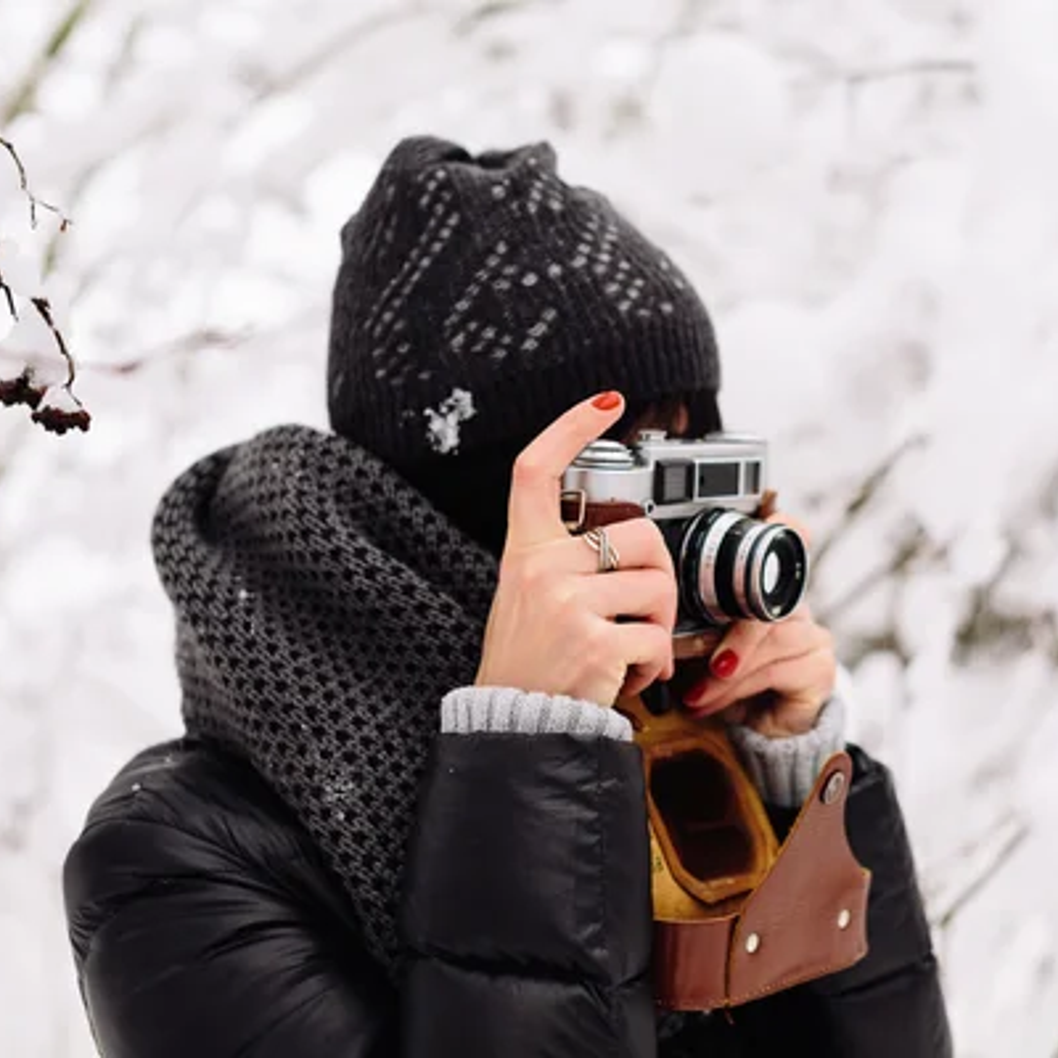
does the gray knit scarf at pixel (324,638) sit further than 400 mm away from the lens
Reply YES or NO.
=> YES
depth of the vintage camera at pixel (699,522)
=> 1031 mm
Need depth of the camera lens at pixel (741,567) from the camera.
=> 1010 mm
